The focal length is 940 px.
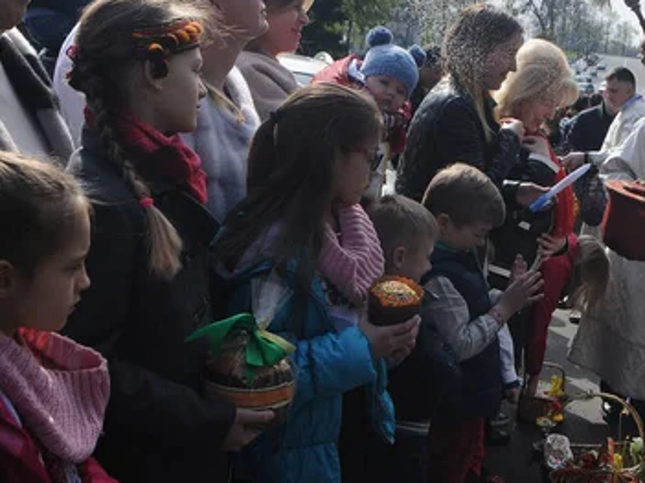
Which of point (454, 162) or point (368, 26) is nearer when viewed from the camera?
point (454, 162)

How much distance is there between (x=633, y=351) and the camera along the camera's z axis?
5.33 m

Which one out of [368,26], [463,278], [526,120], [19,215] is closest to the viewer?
[19,215]

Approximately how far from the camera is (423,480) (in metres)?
3.03

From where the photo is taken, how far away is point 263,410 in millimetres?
2051

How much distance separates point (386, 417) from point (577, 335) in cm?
342

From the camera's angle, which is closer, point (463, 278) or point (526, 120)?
point (463, 278)

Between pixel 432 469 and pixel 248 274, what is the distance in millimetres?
1502

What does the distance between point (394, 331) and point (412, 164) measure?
1744 mm

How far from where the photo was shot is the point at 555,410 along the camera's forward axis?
481 centimetres

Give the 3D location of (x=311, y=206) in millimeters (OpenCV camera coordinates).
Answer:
(-27, -89, 2429)

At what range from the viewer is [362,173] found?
8.24 feet

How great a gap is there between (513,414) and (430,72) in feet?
10.2

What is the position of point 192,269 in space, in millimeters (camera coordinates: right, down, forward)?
(-293, 63, 2158)

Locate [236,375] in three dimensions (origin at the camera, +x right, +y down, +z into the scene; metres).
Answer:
(-0.18, 0.29, 2.02)

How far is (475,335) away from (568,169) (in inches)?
123

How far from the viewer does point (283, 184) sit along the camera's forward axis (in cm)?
245

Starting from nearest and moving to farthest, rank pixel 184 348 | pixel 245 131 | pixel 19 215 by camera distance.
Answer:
pixel 19 215 → pixel 184 348 → pixel 245 131

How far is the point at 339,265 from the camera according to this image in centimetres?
245

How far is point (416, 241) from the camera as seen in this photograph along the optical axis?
2.87 metres

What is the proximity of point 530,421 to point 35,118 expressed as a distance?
152 inches

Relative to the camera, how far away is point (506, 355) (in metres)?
3.96

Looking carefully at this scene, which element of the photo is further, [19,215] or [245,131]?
[245,131]
